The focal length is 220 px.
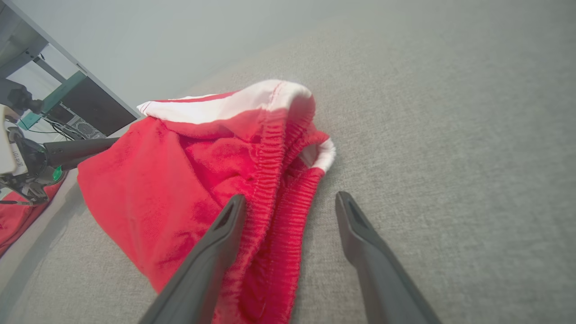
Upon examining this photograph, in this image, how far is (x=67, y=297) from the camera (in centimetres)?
17.9

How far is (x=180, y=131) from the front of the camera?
0.171 m

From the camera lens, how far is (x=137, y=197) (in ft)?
0.471

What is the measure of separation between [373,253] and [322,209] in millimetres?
45

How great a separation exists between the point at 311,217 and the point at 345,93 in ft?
0.324

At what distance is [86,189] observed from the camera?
0.593 ft

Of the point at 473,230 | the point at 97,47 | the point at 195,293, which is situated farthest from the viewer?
the point at 97,47

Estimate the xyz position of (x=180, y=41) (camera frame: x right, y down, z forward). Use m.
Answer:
(-0.301, -0.393, 0.611)

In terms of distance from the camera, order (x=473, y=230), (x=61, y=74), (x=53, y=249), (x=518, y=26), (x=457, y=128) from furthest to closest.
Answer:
(x=61, y=74) → (x=53, y=249) → (x=518, y=26) → (x=457, y=128) → (x=473, y=230)

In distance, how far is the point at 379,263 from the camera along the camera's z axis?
6.7 centimetres

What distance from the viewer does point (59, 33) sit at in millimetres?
609

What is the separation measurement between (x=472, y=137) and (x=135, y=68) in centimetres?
88.2

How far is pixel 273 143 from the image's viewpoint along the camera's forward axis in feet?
0.347

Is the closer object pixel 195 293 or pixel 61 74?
pixel 195 293

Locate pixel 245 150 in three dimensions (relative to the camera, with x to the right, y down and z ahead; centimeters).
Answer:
(-2.4, -1.7, 12.5)

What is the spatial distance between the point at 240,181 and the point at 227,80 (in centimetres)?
23.2

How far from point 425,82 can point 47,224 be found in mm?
480

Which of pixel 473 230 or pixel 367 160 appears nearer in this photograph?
pixel 473 230

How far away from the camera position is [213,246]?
0.250ft

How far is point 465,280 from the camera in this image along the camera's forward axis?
74 mm

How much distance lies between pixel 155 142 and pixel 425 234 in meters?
0.188

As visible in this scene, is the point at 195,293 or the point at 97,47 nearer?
the point at 195,293

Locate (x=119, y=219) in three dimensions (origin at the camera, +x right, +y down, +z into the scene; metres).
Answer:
(-0.116, 0.027, 0.150)
